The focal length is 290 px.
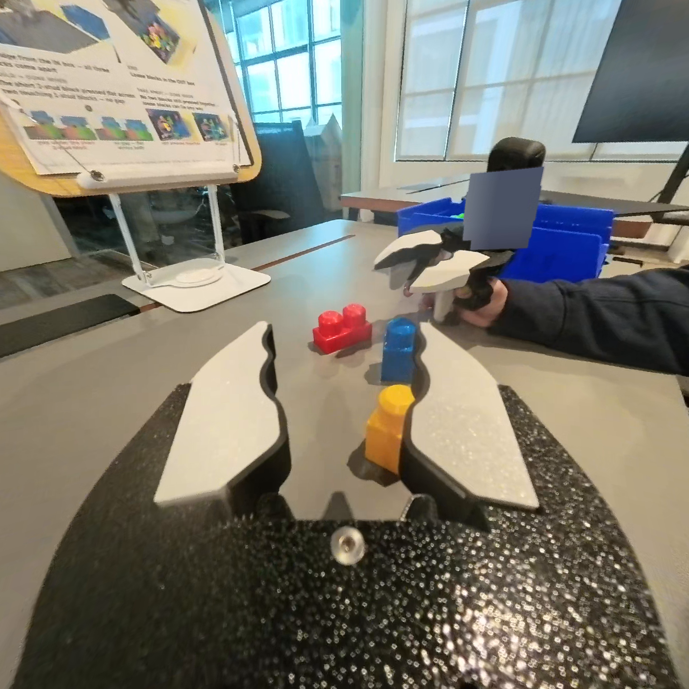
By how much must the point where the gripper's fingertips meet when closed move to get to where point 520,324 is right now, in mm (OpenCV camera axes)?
(198, -13, 181)

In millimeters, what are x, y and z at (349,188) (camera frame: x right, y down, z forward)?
(70, -2262, 4203)

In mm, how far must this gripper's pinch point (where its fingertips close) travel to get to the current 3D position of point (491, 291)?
195

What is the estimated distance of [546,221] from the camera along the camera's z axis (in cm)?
52.3

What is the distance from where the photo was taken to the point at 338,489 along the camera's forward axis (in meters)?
0.19

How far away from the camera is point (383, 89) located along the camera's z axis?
3721 millimetres

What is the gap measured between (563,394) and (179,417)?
31.0cm

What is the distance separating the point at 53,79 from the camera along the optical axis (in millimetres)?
316

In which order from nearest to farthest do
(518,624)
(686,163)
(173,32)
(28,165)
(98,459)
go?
(518,624), (98,459), (28,165), (173,32), (686,163)

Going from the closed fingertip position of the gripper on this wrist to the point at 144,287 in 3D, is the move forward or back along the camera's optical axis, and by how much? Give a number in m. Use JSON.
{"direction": "forward", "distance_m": 0.331}

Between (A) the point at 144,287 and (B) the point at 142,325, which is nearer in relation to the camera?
(B) the point at 142,325

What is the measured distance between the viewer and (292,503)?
0.605 ft

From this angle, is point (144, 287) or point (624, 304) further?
point (144, 287)

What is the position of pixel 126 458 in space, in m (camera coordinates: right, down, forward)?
(-0.051, 0.027, 0.068)

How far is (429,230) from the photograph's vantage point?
12.22 inches

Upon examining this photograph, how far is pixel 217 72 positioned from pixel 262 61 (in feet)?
17.86

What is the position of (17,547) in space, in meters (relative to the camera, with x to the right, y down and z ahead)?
(-0.187, 0.116, 0.165)

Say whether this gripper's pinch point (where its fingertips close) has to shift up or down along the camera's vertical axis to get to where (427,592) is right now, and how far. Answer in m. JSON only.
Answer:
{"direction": "down", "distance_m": 0.047}

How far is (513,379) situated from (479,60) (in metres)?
4.41

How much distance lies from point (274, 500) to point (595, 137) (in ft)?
9.61

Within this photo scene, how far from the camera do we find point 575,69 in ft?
9.06

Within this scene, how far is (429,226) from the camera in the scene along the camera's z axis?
317mm

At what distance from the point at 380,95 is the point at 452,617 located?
4.96m

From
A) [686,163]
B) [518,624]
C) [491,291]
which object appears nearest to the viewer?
[518,624]

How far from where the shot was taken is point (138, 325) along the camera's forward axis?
14.89 inches

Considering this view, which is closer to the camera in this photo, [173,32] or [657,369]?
[657,369]

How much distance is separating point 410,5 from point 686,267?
15.783 feet
